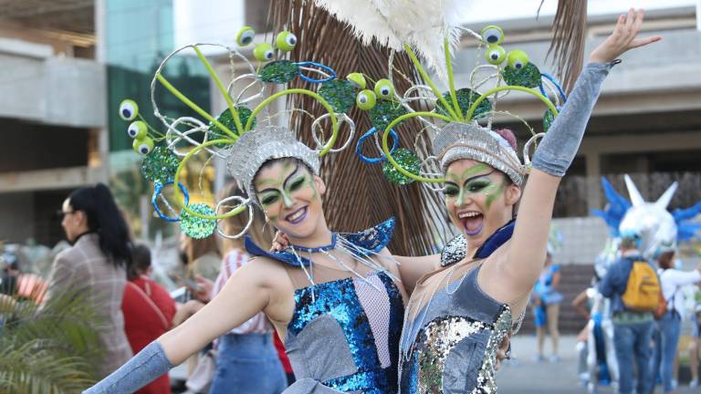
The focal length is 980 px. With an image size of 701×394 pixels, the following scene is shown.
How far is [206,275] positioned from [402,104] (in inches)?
124

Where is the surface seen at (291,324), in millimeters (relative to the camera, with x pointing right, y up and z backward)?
(-167, -360, -2760)

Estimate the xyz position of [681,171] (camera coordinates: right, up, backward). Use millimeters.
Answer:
(9135, 718, -26922)

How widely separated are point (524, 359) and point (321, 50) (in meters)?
8.24

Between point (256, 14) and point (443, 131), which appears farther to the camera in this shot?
point (256, 14)

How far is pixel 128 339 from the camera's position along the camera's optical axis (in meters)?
5.11

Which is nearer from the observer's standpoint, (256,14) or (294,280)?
(294,280)

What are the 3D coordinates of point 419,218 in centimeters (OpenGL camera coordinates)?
(27, -9, -389)

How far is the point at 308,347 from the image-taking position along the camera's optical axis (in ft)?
9.04

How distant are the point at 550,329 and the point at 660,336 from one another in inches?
114

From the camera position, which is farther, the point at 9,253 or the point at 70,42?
the point at 70,42

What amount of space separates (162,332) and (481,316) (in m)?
2.97

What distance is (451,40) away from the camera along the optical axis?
2.99 m

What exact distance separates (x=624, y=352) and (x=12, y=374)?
17.4 ft

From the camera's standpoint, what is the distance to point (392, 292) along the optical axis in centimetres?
289

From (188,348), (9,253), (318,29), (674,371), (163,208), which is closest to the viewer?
(188,348)

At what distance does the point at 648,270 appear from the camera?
25.4 feet

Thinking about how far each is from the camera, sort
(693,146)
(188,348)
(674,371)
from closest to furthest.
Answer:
(188,348) → (674,371) → (693,146)

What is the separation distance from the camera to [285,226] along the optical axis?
2.82 metres

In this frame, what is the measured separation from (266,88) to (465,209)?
95 centimetres

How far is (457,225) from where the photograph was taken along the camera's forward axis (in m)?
2.72

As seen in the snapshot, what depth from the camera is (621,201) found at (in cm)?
921

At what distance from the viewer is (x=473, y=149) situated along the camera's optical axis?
8.62 feet
